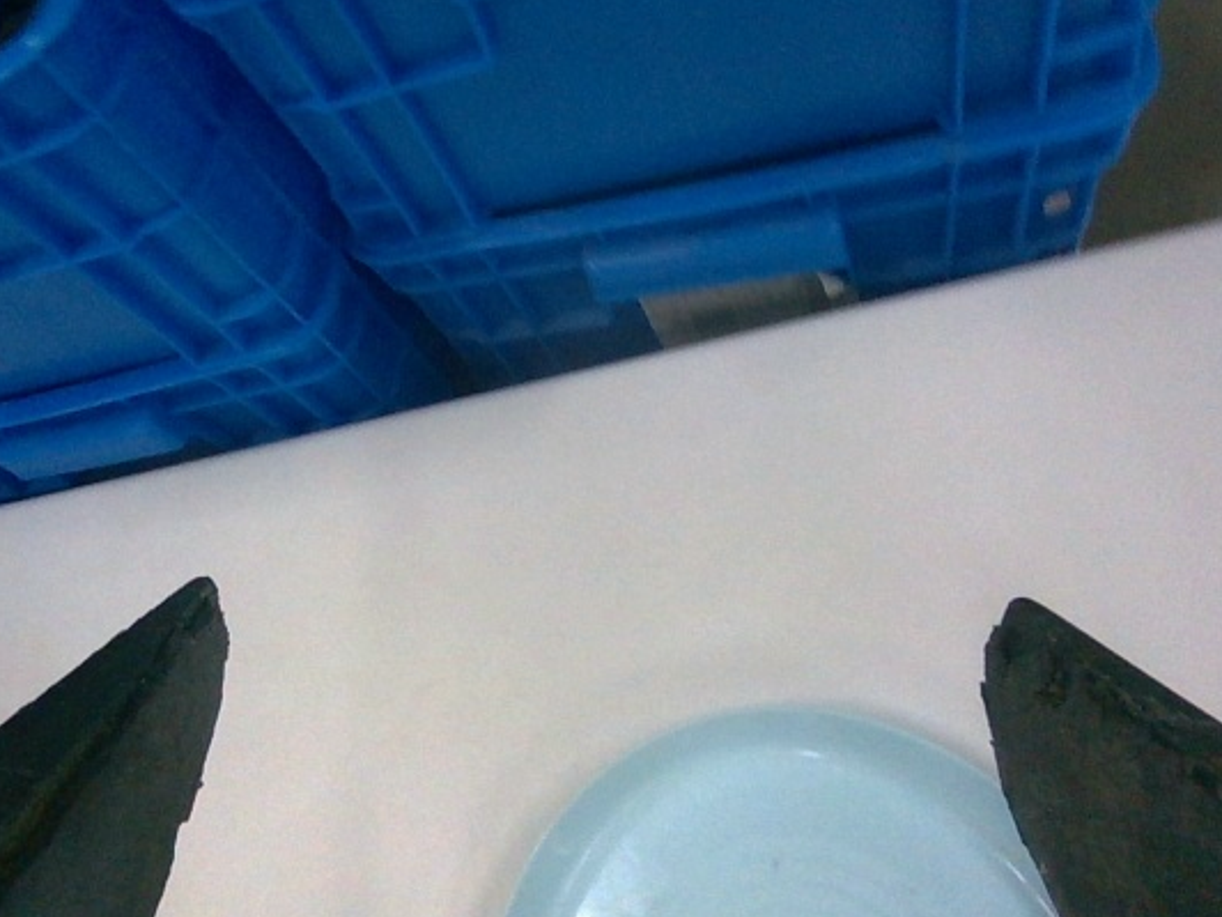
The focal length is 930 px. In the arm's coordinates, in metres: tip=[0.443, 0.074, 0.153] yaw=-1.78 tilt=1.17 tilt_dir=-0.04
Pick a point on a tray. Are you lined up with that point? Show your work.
Tray: pixel (779, 844)
Where the gripper would land if it went straight down: (820, 895)
Offset right in the image: about -0.009 m
Offset up in the image: about 0.014 m
Image right, in the arm's axes = (cos(yaw), sin(yaw)) = (cos(-1.78), sin(-1.78)) = (-0.208, -0.978)
Image up, in the arm's axes = (-sin(yaw), cos(yaw)) = (0.978, -0.208)
Move = offset right * image right + offset up * image up = -0.009 * (-0.208, -0.978) + 0.014 * (0.978, -0.208) = (0.016, 0.006) m
New position = tip + move = (0.443, 0.074) + (0.016, 0.006) = (0.459, 0.080) m
Distance to move = sqrt(0.016^2 + 0.006^2) = 0.017 m
Lined up (within 0.02 m)? 0.017 < 0.02, so yes
